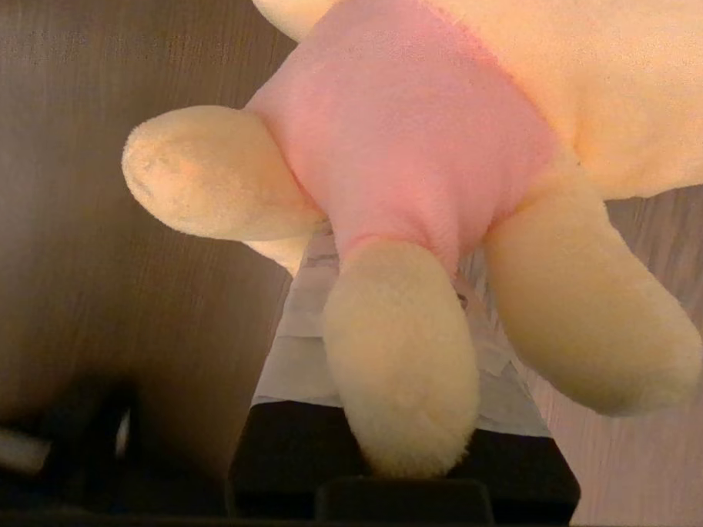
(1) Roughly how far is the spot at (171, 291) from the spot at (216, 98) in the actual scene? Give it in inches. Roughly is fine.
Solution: Approx. 10 in
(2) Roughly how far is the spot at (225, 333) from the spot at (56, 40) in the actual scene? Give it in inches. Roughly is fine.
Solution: Approx. 16 in
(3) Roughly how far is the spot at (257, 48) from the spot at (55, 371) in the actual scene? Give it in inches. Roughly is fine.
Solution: Approx. 20 in
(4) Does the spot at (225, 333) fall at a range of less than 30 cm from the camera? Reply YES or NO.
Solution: NO
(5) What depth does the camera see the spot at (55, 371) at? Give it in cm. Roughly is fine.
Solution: Approx. 66 cm
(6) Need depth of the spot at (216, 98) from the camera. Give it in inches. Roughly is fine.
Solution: Approx. 22 in
